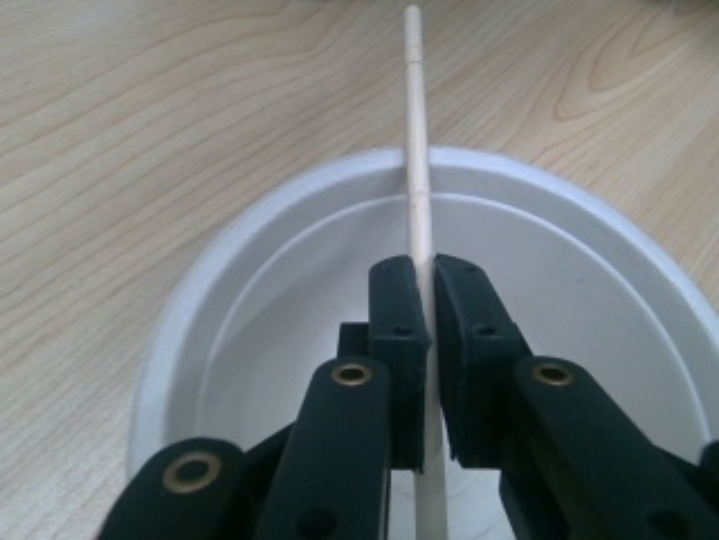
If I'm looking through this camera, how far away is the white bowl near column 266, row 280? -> Roughly 4.6 inches
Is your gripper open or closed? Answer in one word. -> Closed
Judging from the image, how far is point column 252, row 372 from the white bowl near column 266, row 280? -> Roughly 1.0 inches
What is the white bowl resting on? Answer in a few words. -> A light wood-grain surface
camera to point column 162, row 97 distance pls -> Roughly 7.2 inches
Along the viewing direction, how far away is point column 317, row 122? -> Roughly 7.3 inches
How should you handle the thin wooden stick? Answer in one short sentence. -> Grip it gently but firmly so it doesn't snap or slip.
